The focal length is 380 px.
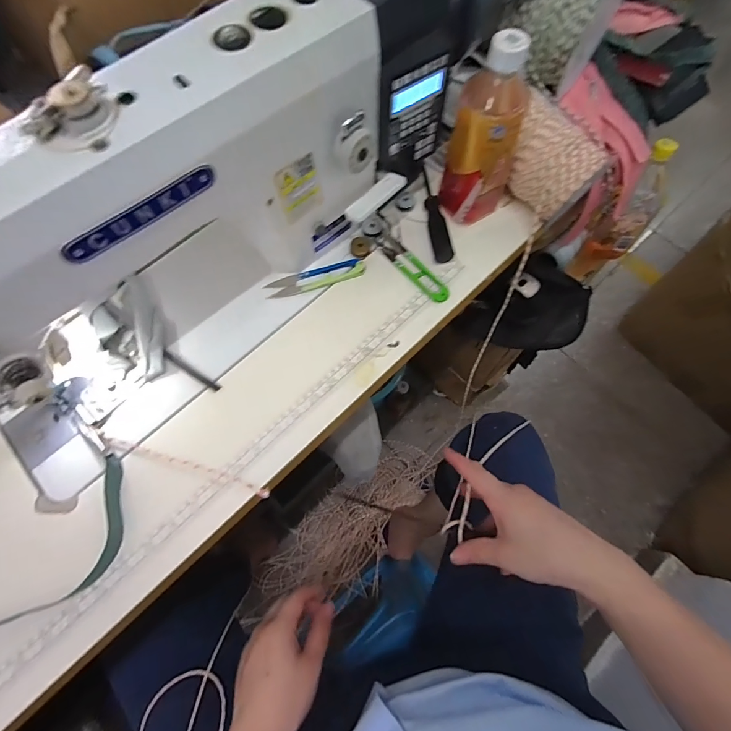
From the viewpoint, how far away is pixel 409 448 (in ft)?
3.649

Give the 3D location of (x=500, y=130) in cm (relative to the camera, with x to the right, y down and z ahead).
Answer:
(12.8, -22.2, 35.8)

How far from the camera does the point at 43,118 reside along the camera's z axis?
23.1 centimetres

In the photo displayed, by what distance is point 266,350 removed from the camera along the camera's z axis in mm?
435

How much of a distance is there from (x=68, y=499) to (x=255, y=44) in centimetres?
42.8

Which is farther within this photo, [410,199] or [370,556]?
[370,556]

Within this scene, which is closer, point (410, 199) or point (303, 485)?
point (410, 199)

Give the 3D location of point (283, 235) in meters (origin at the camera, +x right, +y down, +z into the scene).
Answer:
(-0.084, -0.134, 0.390)

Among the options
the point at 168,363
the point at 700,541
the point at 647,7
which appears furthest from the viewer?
the point at 700,541

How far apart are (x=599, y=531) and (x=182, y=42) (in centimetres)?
128.2

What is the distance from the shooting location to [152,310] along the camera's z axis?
43.4 cm

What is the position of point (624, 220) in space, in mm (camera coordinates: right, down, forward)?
(446, -250, 652)

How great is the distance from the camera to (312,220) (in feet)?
1.307

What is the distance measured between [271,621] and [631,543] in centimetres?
106.5

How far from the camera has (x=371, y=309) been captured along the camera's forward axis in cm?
45.8

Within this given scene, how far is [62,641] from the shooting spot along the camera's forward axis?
32.8cm

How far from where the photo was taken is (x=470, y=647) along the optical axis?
1.577ft

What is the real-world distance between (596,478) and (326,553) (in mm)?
769

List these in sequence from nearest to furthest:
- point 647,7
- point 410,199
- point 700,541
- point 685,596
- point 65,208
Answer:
point 65,208, point 410,199, point 647,7, point 685,596, point 700,541

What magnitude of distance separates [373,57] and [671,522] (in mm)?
1236

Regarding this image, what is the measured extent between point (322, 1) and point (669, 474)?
51.70 inches

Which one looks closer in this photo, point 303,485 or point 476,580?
point 476,580

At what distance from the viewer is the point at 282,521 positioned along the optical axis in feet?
3.406
